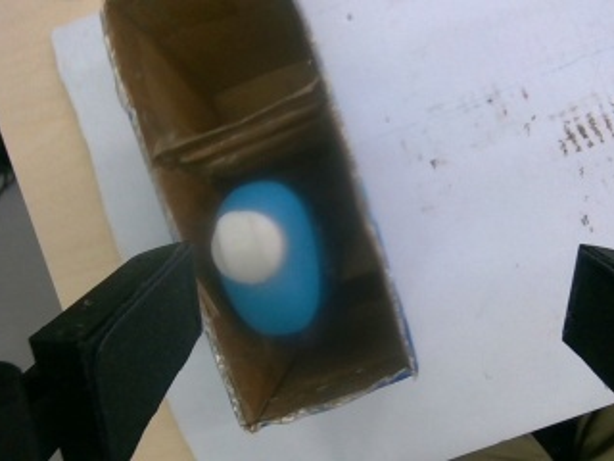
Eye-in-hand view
Pixel column 183, row 95 appears at a camera distance of 30.5 centimetres.
Pixel column 419, row 24 lies at roughly 37.2 centimetres from the camera.
Pixel column 398, row 438 appears at a camera distance of 37.1 centimetres.
Between pixel column 37, row 312 and pixel column 495, row 413, the one more in the foreground is pixel column 495, row 413.
The front-to-back separation from pixel column 400, row 25 back to pixel column 25, row 68 is 6.3 centimetres.
The distance of pixel column 400, row 25 from pixel column 25, row 68 is about 37.2 centimetres.
